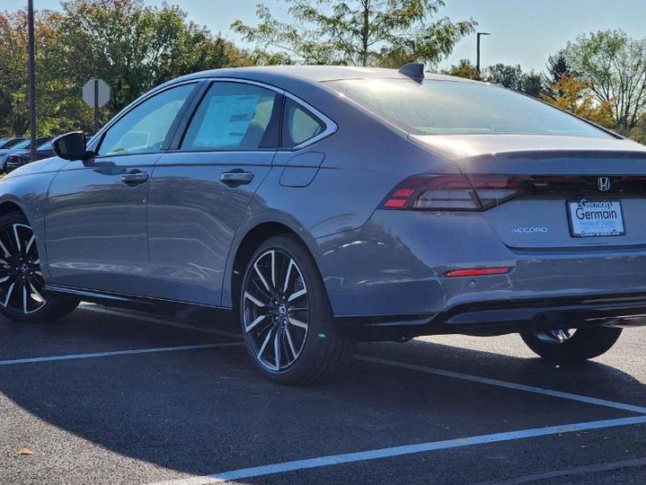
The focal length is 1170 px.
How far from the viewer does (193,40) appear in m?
58.7

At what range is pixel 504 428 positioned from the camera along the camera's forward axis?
5.13 meters

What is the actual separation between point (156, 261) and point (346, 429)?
2.20 meters

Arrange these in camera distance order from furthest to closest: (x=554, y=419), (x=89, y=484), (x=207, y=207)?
(x=207, y=207) → (x=554, y=419) → (x=89, y=484)

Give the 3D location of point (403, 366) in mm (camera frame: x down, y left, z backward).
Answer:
(720, -468, -6791)

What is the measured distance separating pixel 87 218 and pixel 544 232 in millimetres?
3305

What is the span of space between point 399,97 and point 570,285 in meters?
1.46

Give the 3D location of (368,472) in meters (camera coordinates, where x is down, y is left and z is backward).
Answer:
(0.86, -0.17, -4.36)

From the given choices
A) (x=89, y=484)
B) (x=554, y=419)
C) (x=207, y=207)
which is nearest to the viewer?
(x=89, y=484)

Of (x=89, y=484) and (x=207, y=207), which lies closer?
(x=89, y=484)

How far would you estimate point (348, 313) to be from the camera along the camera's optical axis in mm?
5573

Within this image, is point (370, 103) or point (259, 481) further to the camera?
point (370, 103)

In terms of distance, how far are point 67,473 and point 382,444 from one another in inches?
50.4

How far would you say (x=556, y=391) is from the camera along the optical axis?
607 cm

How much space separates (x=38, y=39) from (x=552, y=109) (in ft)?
194

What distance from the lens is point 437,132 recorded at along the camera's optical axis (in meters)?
5.75

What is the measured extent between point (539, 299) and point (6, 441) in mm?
2405

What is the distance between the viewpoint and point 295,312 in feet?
19.4

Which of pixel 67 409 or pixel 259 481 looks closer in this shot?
pixel 259 481

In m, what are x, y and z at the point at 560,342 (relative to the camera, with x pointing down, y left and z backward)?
(0.60, -1.42, -7.01)

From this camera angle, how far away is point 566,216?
5441 mm

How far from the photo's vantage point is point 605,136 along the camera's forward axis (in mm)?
6275

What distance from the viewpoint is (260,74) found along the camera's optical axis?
668 centimetres
